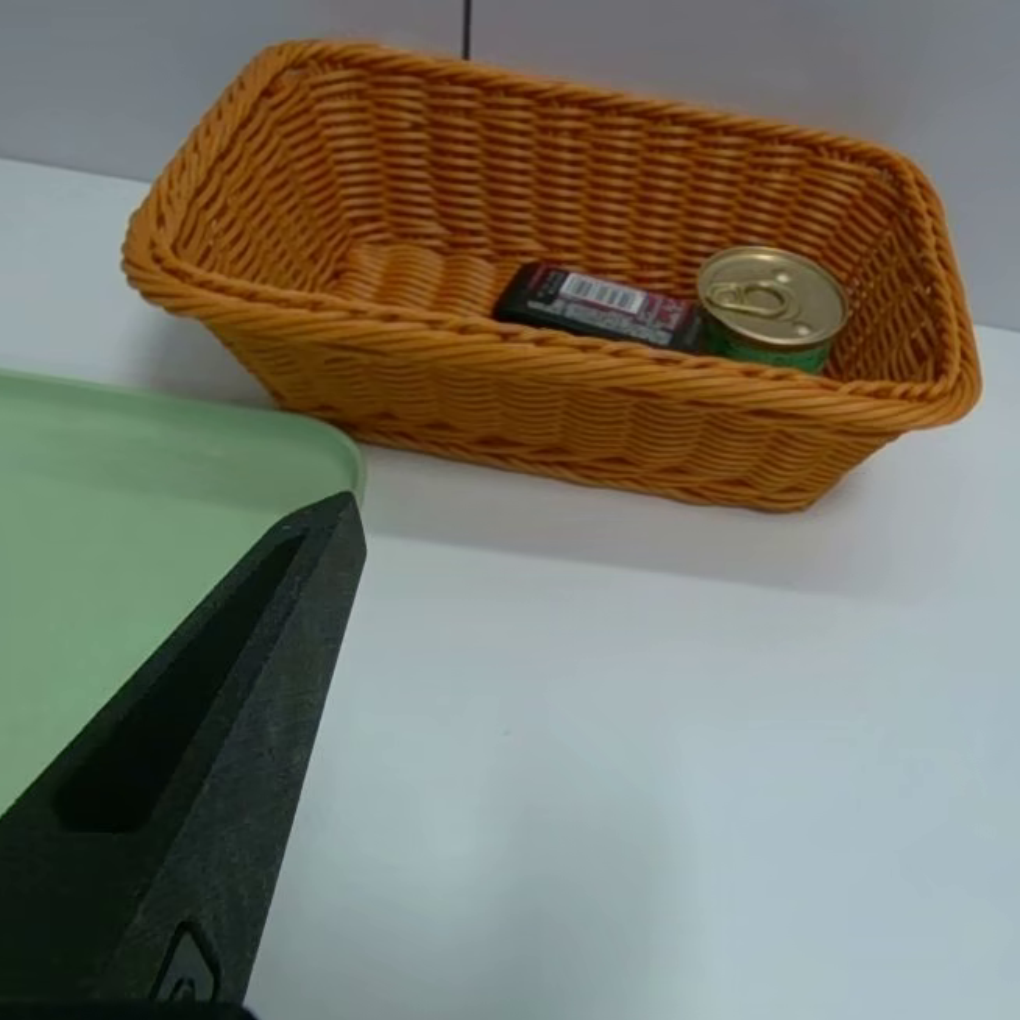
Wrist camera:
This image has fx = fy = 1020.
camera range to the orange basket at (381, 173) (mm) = 460
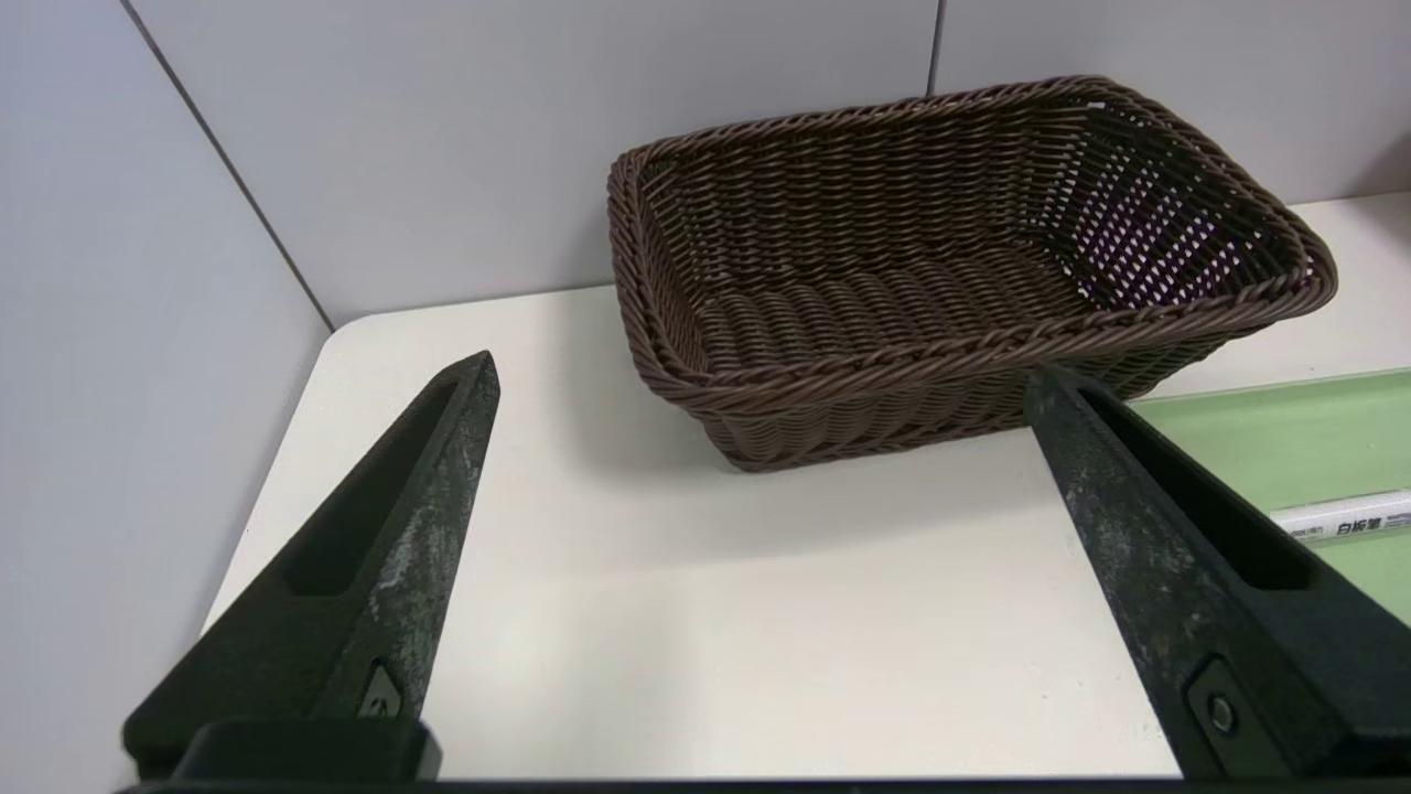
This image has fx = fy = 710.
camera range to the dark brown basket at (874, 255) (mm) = 444
